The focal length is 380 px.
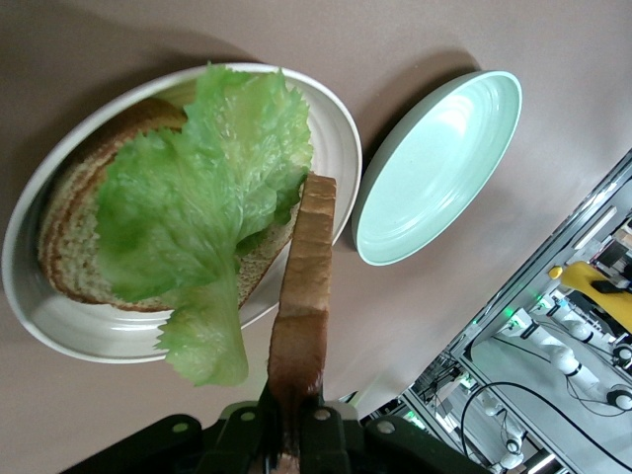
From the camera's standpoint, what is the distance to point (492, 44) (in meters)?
0.30

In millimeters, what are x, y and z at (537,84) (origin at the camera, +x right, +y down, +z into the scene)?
(229, -164, 398)

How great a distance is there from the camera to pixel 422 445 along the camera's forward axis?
0.10m

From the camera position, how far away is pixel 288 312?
133mm

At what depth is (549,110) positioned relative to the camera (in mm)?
465

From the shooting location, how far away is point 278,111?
150 mm

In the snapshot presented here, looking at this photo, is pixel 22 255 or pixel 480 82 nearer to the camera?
pixel 22 255

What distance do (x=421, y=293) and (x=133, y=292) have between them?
57.6cm

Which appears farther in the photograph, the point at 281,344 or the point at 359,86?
the point at 359,86

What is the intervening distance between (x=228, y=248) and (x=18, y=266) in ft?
0.30

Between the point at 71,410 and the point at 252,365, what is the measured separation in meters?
0.18

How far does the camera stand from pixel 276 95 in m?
0.15

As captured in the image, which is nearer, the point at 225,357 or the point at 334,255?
the point at 225,357

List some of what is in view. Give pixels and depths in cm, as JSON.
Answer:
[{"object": "beige plate", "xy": [336, 139], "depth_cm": 23.3}, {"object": "mint-green plate", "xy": [434, 167], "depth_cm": 36.4}]

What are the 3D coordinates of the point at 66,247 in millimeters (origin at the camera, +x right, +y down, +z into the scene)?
(-112, 3, 168)

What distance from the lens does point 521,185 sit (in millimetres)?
605

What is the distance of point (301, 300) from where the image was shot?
13.6cm

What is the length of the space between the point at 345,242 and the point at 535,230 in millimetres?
780
